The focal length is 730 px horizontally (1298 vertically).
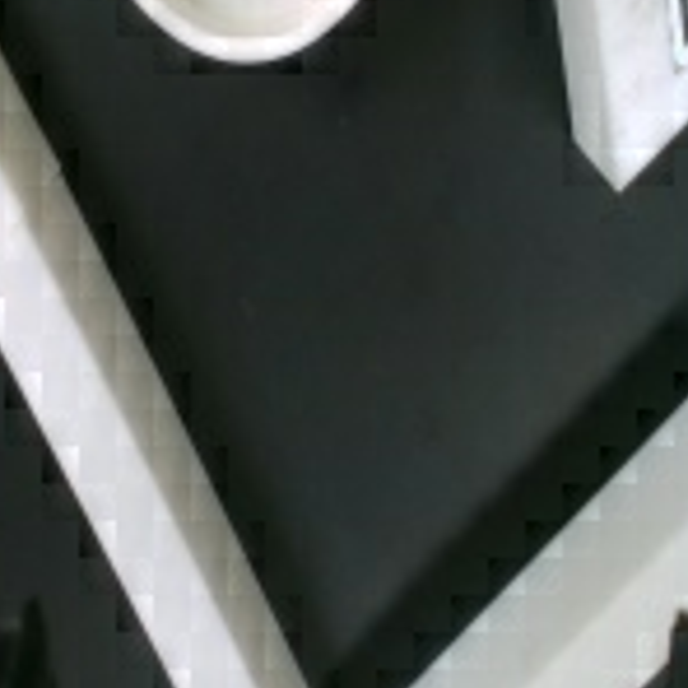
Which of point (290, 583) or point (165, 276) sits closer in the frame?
point (165, 276)

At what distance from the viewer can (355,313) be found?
0.778 ft

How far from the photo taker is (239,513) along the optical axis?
251 millimetres

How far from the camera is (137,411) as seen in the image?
0.217 meters

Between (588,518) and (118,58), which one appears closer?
(118,58)

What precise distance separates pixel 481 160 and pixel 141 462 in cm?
11.5

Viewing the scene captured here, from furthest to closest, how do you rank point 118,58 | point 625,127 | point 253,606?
point 253,606 > point 118,58 > point 625,127

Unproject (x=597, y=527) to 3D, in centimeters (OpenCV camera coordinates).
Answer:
(8.1, 3.3, 24.3)

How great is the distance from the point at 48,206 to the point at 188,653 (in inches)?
3.39

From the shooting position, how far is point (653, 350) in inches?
9.52

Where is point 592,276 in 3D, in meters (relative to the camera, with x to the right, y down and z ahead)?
(0.078, -0.012, 0.236)

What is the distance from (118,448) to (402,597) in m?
0.103

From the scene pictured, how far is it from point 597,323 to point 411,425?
6.2 cm

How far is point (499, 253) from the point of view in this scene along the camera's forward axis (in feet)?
0.768

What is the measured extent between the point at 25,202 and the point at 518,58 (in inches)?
5.71

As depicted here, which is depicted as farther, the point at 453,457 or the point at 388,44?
the point at 453,457

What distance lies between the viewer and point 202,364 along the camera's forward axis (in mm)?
240

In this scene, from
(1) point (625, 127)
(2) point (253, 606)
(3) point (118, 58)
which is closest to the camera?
(1) point (625, 127)

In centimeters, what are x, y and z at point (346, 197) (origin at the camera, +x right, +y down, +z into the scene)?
(0.1, -2.6, 22.9)

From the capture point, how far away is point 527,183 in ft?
0.754

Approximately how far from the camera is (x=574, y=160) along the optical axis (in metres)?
0.229

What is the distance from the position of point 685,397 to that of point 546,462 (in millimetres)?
45

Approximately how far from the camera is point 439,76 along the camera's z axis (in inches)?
8.75
